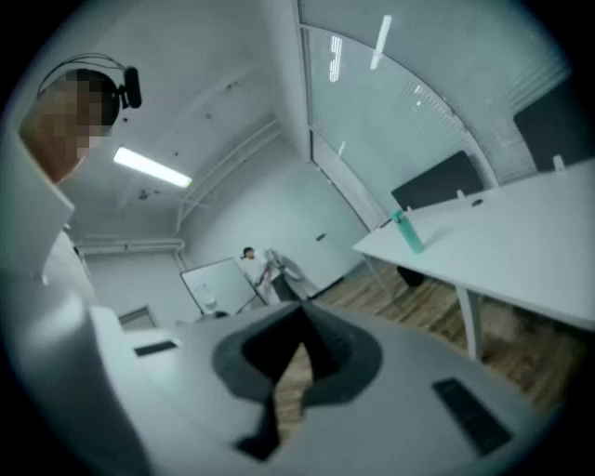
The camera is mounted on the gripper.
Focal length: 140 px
(1) How far are point (348, 297) and the bottle @ (409, 232) from each other?
A: 2.6 metres B: 1.8 metres
Solution: B
(2) Tell me how far it is between point (314, 212) and point (353, 142).
A: 2.3 metres B: 1.1 metres C: 1.6 metres
Solution: C
(3) I want to know how far the bottle @ (409, 232) is from the camera.
A: 0.1 metres B: 0.3 metres C: 1.1 metres D: 0.5 metres
Solution: D
